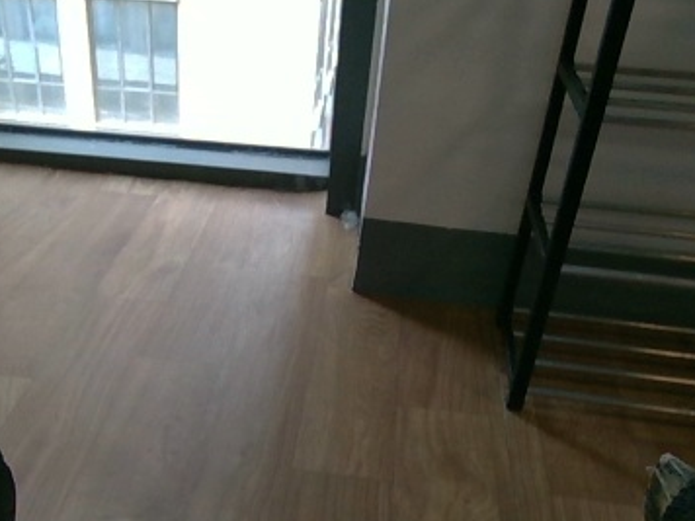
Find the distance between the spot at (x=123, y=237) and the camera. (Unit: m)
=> It's 1.165 m away.
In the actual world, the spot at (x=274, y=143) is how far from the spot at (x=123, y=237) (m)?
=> I get 0.520 m.
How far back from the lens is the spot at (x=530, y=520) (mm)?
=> Maybe 741 mm.
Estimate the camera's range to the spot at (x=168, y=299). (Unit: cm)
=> The spot at (x=168, y=299) sits about 102.4 cm away.
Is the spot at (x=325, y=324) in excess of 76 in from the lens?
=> No.
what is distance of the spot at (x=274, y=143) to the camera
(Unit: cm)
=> The depth is 160.6 cm.
